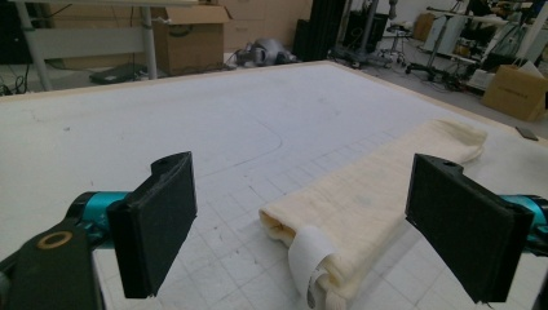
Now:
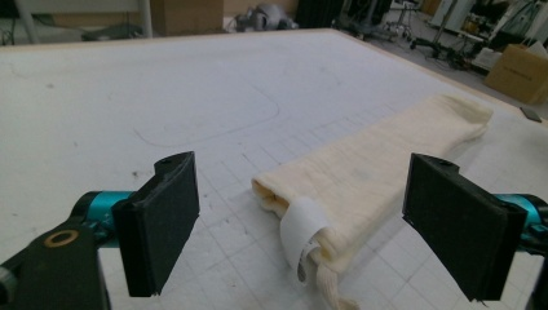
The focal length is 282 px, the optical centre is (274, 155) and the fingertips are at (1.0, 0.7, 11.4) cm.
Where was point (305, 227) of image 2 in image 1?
[312, 255]
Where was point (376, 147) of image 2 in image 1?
[377, 174]
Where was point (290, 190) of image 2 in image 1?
[296, 219]
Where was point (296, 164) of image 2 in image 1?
[301, 194]
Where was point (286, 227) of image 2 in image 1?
[294, 256]
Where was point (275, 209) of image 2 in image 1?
[283, 239]
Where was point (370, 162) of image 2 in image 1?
[371, 188]
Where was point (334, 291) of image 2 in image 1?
out of view
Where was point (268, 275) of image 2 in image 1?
[279, 304]
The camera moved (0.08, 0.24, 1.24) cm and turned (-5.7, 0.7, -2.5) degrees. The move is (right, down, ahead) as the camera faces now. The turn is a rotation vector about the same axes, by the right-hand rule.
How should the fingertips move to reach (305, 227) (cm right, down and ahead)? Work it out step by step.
Same point in image 1: (312, 255)
Lens distortion: small
Without the rotation = (312, 255) rotated by (5.7, -0.7, 2.5) degrees = (304, 226)
Shift in x = 304 - 305 = -1 px, too small to triangulate
Estimated depth ~ 14.7 cm
Right of the camera = (x - centre x) * depth / focal length = (305 - 274) * 14.7 / 282 = 1.6 cm
Down from the camera = (y - centre y) * depth / focal length = (227 - 155) * 14.7 / 282 = 3.8 cm
From the fingertips = (right, down, depth) - fingertips = (1.6, 3.8, 14.7) - (1.0, 0.7, 11.4) = (0.6, 3.1, 3.3) cm
Is that point where the fingertips would close? no
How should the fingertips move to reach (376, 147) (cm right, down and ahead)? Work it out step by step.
Same point in image 1: (377, 174)
Lens distortion: small
Without the rotation = (377, 174) rotated by (5.7, -0.7, 2.5) degrees = (373, 150)
Shift in x = 373 - 376 = -3 px, too small to triangulate
Estimated depth ~ 24.4 cm
Right of the camera = (x - centre x) * depth / focal length = (376 - 274) * 24.4 / 282 = 8.8 cm
Down from the camera = (y - centre y) * depth / focal length = (147 - 155) * 24.4 / 282 = -0.7 cm
From the fingertips = (right, down, depth) - fingertips = (8.8, -0.7, 24.4) - (1.0, 0.7, 11.4) = (7.8, -1.4, 13.0) cm
Is that point where the fingertips would close? no
